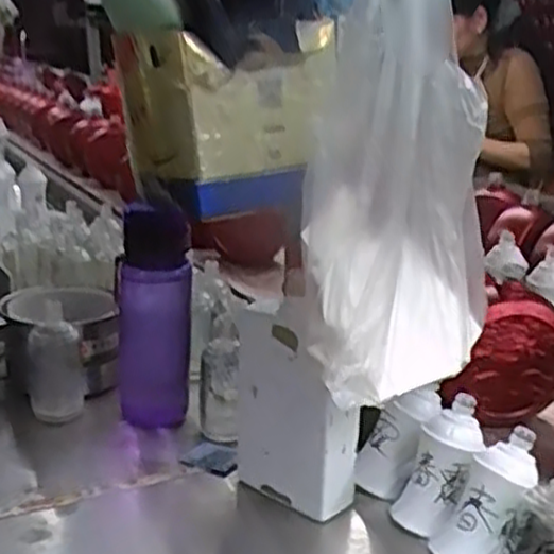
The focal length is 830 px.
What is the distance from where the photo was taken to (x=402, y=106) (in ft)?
1.841

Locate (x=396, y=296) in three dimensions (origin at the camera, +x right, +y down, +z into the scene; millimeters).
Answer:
(82, 14, 565)

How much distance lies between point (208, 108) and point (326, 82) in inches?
3.69

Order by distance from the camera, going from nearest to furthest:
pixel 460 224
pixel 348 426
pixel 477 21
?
1. pixel 460 224
2. pixel 348 426
3. pixel 477 21

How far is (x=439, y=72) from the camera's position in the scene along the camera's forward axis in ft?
1.854

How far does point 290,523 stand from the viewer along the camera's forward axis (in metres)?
0.734

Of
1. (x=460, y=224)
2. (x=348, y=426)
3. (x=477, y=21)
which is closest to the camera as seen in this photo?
(x=460, y=224)

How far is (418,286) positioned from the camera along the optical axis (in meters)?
0.586

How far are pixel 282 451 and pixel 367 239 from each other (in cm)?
24.7

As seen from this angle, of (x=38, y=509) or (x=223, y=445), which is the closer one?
(x=38, y=509)

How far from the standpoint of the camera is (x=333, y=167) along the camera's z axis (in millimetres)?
596

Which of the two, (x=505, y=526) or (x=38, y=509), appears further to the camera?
(x=38, y=509)

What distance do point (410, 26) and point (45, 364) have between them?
523mm

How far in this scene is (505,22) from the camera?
87.15 inches

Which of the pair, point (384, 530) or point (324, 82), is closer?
point (324, 82)

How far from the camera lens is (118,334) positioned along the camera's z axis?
2.929 ft

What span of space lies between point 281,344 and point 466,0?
162.3 cm

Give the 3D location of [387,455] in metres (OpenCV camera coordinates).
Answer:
(0.098, 0.158, 0.718)

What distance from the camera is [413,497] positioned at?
0.694 m

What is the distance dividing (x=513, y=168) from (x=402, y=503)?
1.583m

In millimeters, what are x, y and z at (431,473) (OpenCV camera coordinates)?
(130, 166, 684)

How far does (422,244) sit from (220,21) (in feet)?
0.796

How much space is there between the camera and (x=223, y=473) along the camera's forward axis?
790 mm
